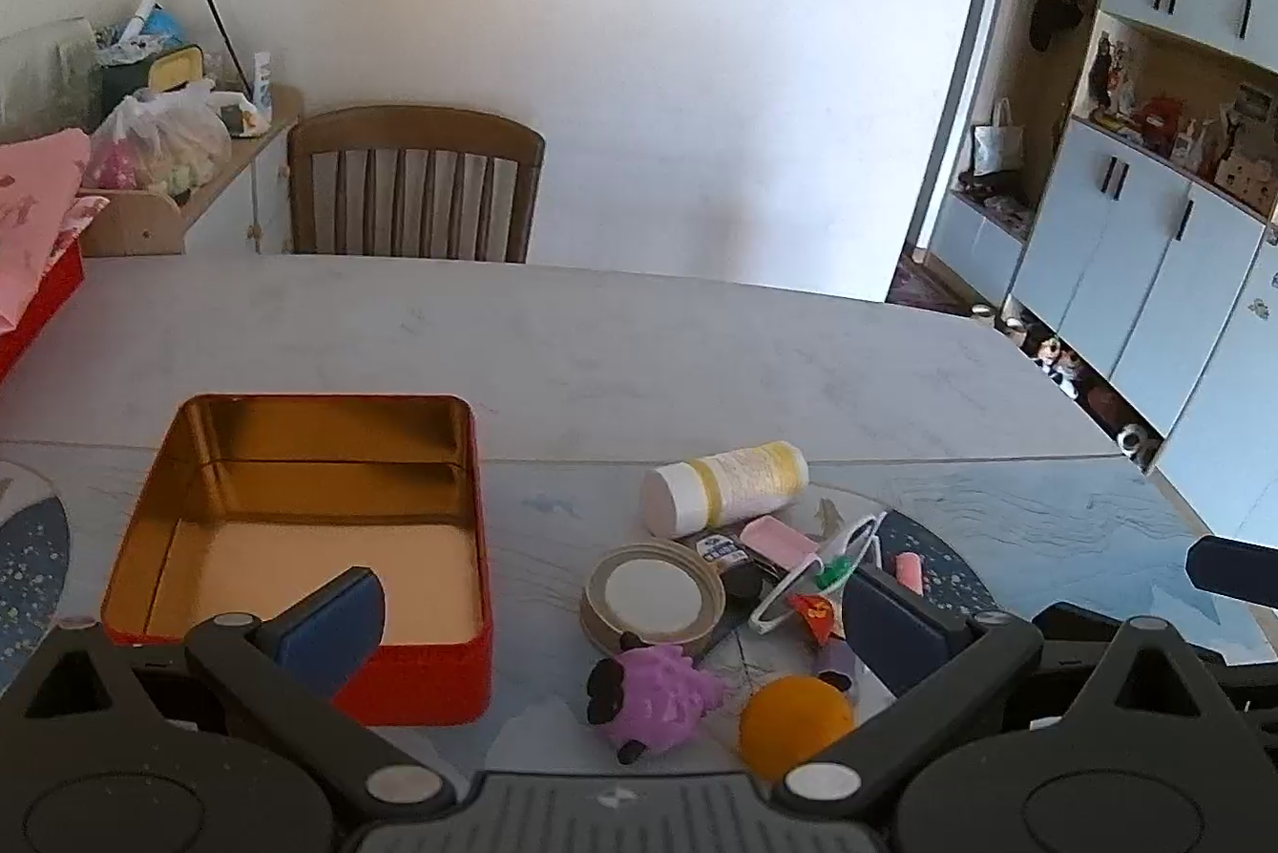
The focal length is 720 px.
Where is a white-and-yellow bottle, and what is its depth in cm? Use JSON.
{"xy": [723, 488], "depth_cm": 42.3}
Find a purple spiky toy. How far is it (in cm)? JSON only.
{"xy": [657, 698], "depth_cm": 29.5}
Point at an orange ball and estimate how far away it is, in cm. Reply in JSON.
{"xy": [795, 722], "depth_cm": 28.7}
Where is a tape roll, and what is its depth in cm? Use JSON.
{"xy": [652, 598], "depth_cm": 37.1}
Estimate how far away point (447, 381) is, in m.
0.537
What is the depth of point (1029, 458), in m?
0.575
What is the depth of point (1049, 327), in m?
2.384
